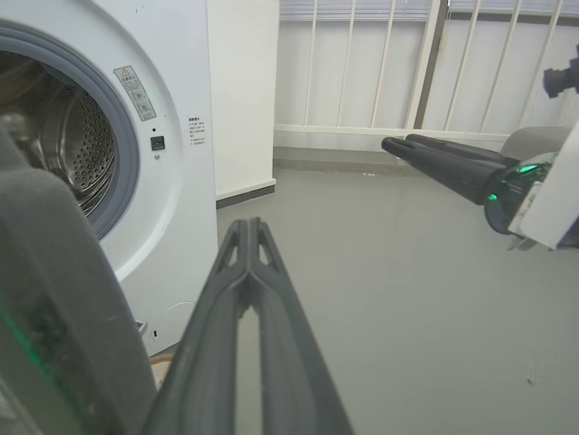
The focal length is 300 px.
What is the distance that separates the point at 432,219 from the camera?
1.351 metres

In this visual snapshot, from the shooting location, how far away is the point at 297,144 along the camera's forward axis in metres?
2.074

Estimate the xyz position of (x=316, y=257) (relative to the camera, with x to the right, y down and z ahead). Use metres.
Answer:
(0.088, 0.136, 1.044)

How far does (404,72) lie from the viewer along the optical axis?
67.64 inches

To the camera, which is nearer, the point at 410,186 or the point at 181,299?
the point at 181,299

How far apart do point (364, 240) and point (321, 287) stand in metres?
0.343

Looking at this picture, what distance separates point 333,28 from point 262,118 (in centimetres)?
78.4

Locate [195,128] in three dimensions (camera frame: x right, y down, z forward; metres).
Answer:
(-0.160, -0.152, 0.486)

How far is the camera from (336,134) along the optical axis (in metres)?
1.994

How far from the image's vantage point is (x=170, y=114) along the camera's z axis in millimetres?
464

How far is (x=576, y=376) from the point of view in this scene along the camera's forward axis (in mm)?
711

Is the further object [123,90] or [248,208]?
[248,208]

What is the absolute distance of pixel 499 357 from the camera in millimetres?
747

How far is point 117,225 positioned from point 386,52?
1712 mm

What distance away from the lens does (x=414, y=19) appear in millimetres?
1569

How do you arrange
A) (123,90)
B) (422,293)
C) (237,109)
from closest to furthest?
(123,90) < (422,293) < (237,109)

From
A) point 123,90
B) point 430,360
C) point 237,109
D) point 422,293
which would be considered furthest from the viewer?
point 237,109

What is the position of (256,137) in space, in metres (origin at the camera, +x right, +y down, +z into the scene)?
(-0.151, -0.361, 1.323)

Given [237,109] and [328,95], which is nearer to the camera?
[237,109]

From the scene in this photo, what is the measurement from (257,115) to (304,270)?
715 millimetres

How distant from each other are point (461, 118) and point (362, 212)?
1.001m

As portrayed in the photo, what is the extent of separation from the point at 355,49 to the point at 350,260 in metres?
1.275

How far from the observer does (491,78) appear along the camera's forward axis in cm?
170.1
